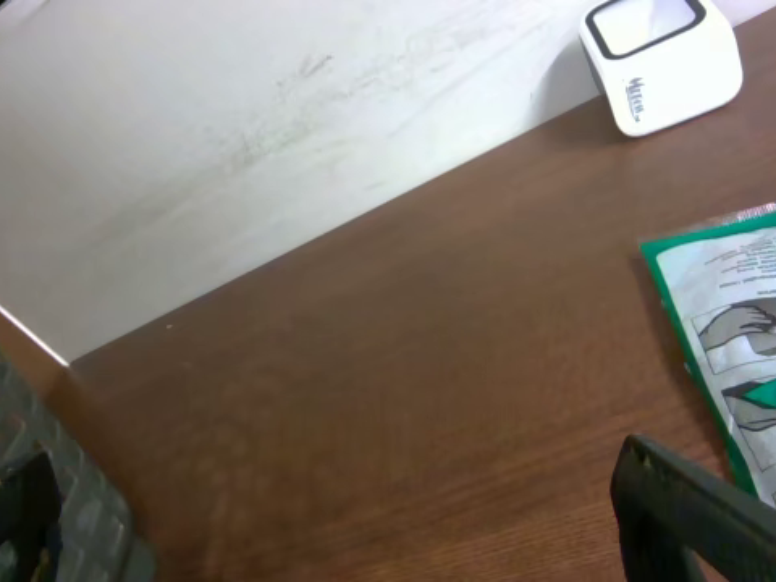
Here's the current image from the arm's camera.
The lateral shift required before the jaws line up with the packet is 0.214 meters right.
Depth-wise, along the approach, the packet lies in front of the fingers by 0.171 meters.
